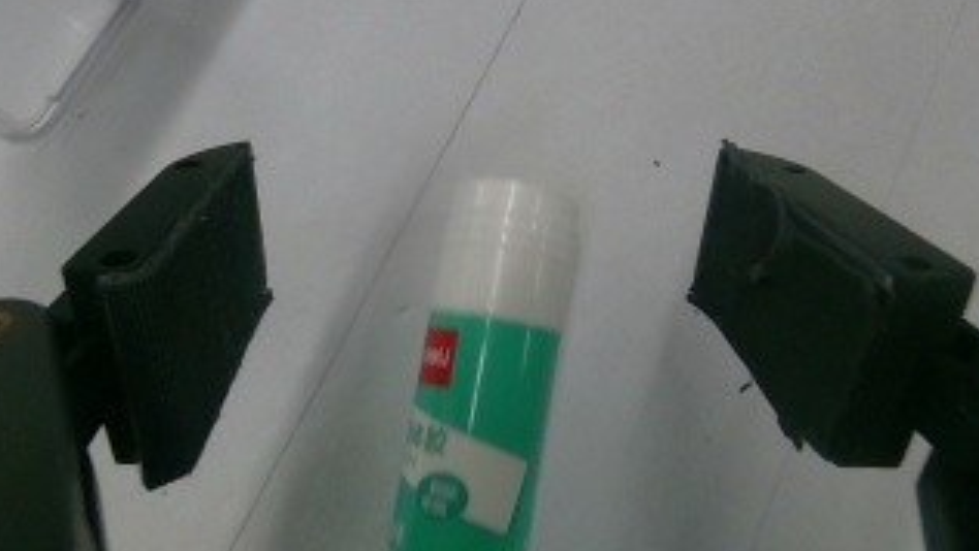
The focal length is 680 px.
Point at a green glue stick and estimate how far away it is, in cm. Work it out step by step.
Pixel: (475, 431)
Endpoints: (415, 397), (547, 419)
Apparent size = sqrt((547 - 415)^2 + (419 - 397)^2) = 134 px
Real size ≈ 2.3 cm
Distance from the camera = focal length * real size / apparent size = 680 * 2.3 / 134 = 11.7 cm
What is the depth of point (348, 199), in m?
0.148
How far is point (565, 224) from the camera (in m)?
0.125
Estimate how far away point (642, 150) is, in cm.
14.9
